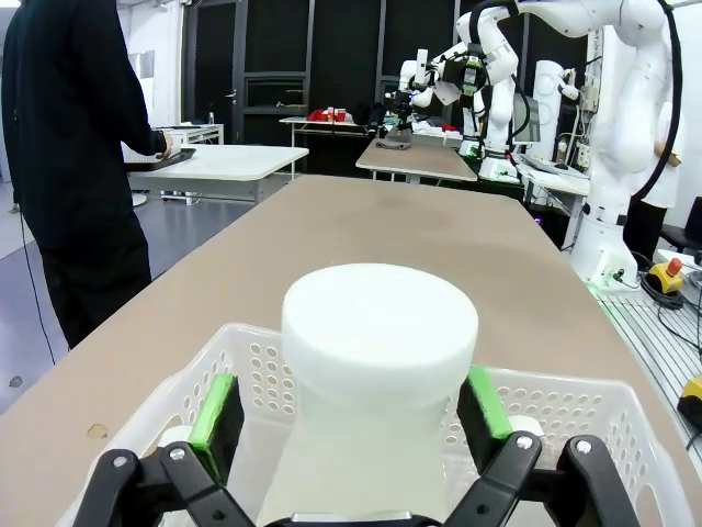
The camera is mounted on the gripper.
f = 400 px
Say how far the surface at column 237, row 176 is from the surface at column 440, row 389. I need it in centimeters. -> approx. 108.8 centimeters
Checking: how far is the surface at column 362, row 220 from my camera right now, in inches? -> approx. 28.8 inches
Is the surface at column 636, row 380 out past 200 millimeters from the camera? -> yep
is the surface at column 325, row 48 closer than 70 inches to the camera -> nope
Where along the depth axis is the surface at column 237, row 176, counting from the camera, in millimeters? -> approx. 1077 millimeters
